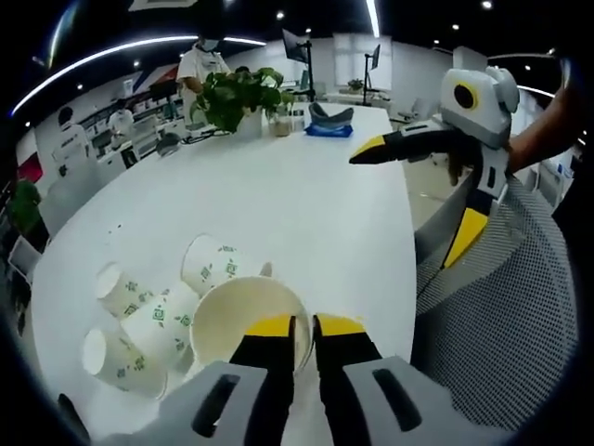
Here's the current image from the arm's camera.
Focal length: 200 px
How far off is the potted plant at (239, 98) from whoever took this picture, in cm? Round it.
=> 55 cm
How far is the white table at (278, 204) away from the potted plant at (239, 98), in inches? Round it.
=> 18 in
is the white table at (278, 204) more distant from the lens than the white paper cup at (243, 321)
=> Yes
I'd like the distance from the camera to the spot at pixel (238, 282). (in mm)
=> 129 mm
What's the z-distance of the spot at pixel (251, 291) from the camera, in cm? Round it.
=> 13 cm
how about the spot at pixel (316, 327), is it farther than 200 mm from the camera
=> No
